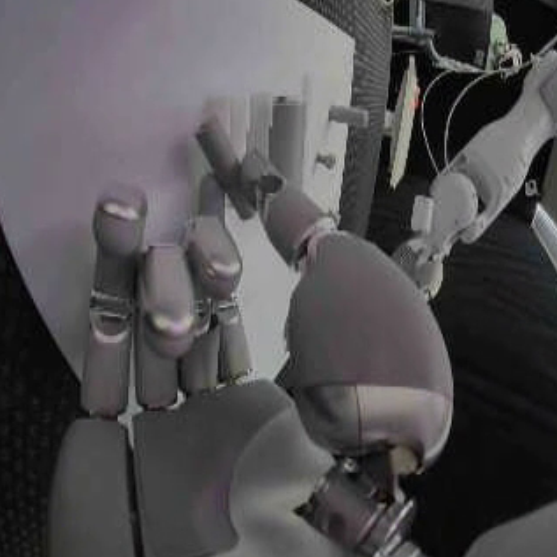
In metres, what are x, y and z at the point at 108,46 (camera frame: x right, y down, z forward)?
(-0.067, -0.073, 0.059)

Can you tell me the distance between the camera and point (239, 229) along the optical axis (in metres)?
0.173

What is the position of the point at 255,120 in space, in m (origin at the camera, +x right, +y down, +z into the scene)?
(-0.013, -0.077, 0.130)

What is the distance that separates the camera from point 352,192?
44.0 centimetres

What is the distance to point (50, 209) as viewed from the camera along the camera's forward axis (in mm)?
63

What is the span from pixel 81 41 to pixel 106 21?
0.012 meters

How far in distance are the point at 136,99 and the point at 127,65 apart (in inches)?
0.51

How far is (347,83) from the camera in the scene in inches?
10.61

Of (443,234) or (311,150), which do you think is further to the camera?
(443,234)

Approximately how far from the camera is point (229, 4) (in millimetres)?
95

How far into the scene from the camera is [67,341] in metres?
0.084

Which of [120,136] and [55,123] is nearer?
[55,123]

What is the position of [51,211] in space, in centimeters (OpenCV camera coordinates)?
(-8.9, -1.9, 6.4)

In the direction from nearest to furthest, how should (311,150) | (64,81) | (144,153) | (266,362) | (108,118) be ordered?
(64,81) < (108,118) < (144,153) < (311,150) < (266,362)

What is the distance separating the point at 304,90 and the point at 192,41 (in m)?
0.125

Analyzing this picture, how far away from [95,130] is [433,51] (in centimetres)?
127.4

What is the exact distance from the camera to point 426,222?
0.356 meters

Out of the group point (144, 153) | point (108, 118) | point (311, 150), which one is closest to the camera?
point (108, 118)

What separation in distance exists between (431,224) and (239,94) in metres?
0.380

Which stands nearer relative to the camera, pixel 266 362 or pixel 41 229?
pixel 41 229

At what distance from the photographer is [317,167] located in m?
0.251

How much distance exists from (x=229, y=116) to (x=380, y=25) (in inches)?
19.11

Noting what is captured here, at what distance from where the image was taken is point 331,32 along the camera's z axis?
0.198m
